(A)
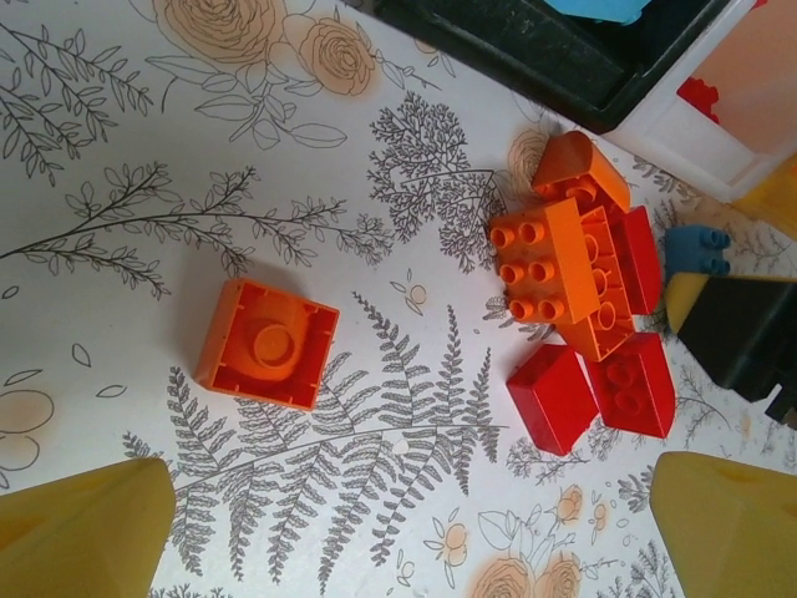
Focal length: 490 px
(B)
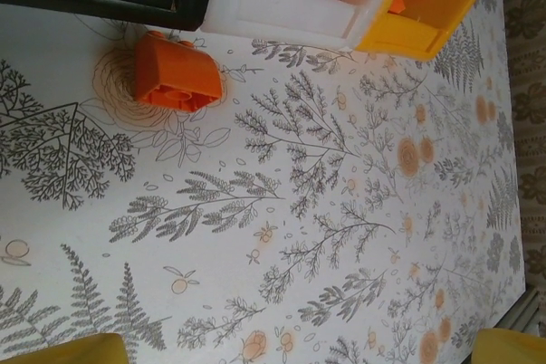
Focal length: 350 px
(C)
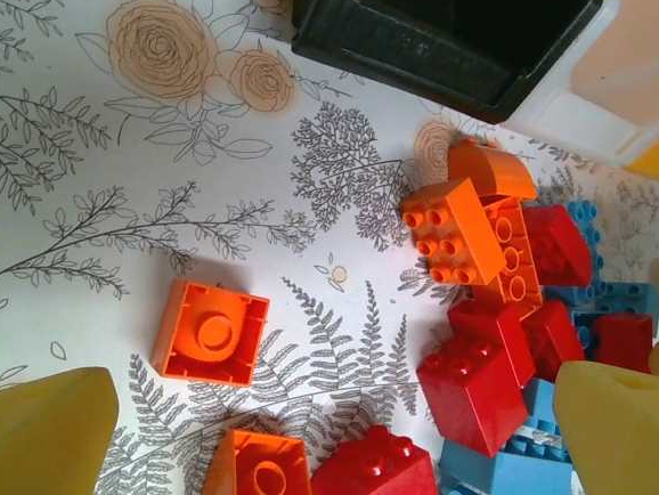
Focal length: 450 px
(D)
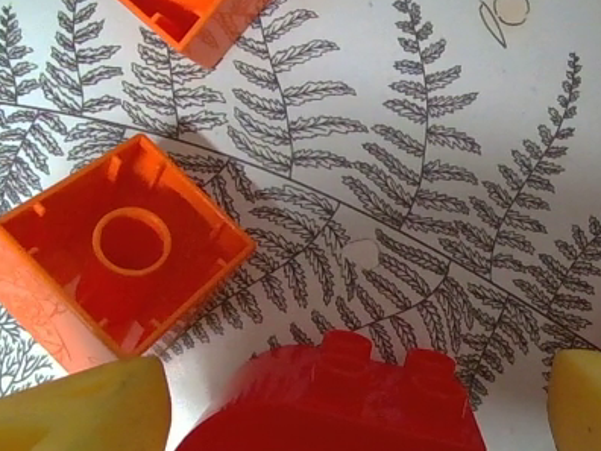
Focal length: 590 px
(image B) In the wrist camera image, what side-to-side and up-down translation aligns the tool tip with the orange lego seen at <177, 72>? 0.05 m to the left; 0.06 m up
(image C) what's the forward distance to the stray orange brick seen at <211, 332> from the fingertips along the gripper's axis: around 0.05 m
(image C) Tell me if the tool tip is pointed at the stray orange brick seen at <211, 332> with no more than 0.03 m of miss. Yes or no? no
